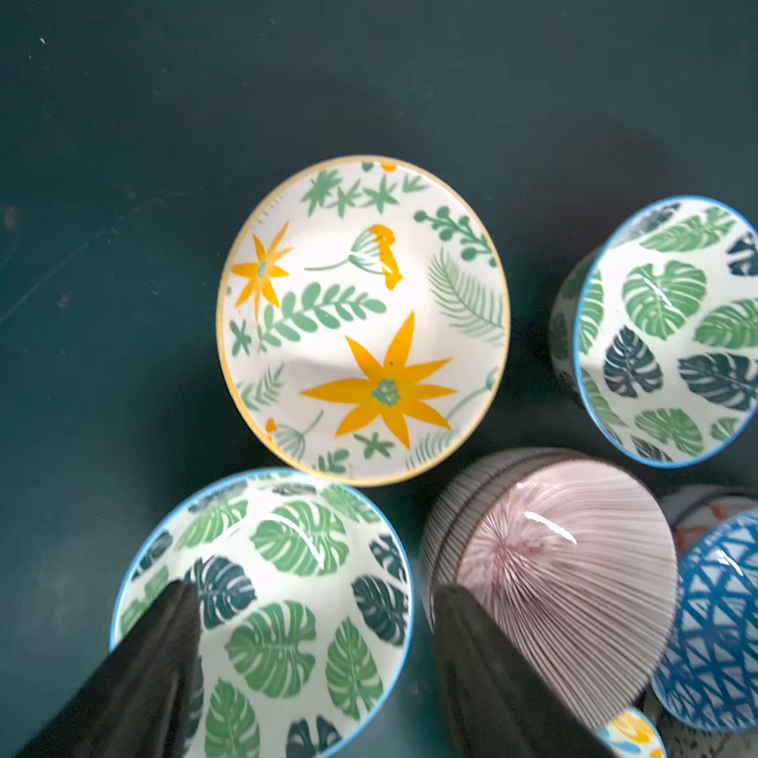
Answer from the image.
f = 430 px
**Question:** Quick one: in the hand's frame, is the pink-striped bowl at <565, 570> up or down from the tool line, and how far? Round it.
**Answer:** It's 10 centimetres down in the gripper's frame.

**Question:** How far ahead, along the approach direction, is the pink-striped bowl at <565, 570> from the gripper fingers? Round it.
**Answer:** That'd be 9 centimetres.

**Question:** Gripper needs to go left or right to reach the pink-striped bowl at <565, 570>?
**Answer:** For the pink-striped bowl at <565, 570>, it's right.

